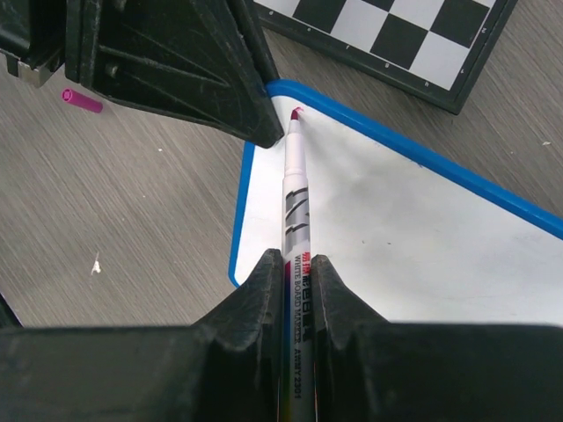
The point at <362, 188> — depth, in centimeters? A rough figure will do. -> 17 centimeters
Work out how far the point at <54, 216> is from the camera's viewpoint. (in centimeters) A rough figure will do. -> 38 centimeters
Is the point at <422, 82> or the point at <384, 185> the nearer one? -> the point at <384, 185>
How long would a straight line from the point at <384, 185> to the point at <155, 63> be, in centimeters? A rough figure will do. -> 11 centimeters
what is distance of the point at <135, 81> to the camera
(in centimeters) A rough figure will do. -> 16 centimeters
I want to know how far the point at <155, 63> is from the camera. (in centimeters) A rough figure will do. -> 15 centimeters
